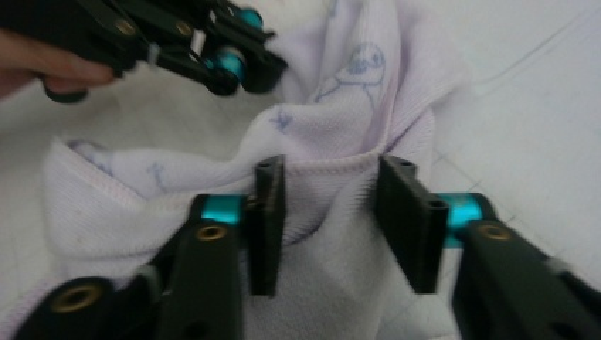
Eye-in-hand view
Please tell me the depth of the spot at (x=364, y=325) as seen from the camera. 91 millimetres
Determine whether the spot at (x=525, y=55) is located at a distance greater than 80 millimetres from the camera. Yep
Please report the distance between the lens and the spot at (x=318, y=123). 108 millimetres
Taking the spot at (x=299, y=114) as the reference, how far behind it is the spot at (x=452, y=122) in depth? 49 millimetres
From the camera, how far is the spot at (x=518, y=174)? 138 millimetres
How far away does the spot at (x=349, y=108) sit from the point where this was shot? 109 millimetres
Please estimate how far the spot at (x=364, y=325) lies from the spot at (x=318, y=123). 66 millimetres
